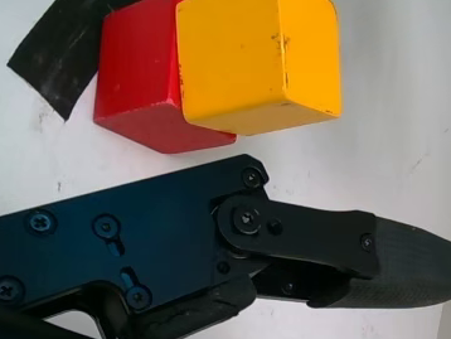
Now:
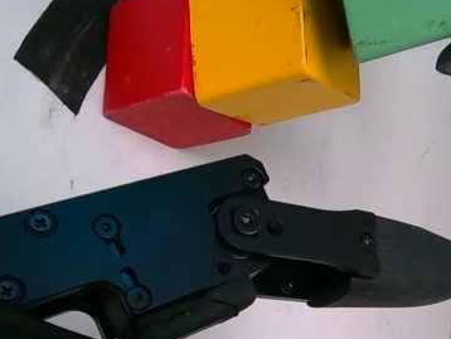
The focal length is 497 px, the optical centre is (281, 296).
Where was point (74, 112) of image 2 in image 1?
[64, 118]
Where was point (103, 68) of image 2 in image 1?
[95, 76]
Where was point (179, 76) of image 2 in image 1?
[166, 87]
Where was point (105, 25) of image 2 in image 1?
[98, 35]
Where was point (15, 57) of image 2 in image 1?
[8, 64]
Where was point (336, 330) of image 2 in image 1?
[320, 336]
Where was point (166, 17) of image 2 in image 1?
[156, 30]
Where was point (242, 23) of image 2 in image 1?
[226, 40]
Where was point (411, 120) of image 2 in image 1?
[404, 132]
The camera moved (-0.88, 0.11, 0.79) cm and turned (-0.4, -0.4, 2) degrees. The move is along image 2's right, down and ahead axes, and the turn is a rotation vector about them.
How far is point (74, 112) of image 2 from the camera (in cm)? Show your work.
In image 1: (64, 118)
Lens distortion: small
With the camera's turn undone = (64, 118) rotated by (0.4, 0.4, -2) degrees = (61, 122)
Disparity in x = 61 - 74 = -13 px
Pixels from centre = 61 - 281 = -220 px
Depth = (focal length * move right - pixels from centre * move ahead) / disparity = (497 * (-0.88) - (-220) * 0.79) / (-13) = (-437.36 - (-173.8)) / (-13) = -263.56 / (-13) = 20.3 cm
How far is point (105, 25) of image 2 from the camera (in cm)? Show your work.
In image 1: (98, 35)
Lens distortion: small
With the camera's turn undone = (98, 35) rotated by (0.4, 0.4, -2) degrees = (92, 38)
Disparity in x = 92 - 105 = -13 px
Pixels from centre = 92 - 281 = -189 px
Depth = (focal length * move right - pixels from centre * move ahead) / disparity = (497 * (-0.88) - (-189) * 0.79) / (-13) = (-437.36 - (-149.31)) / (-13) = -288.05 / (-13) = 22.2 cm
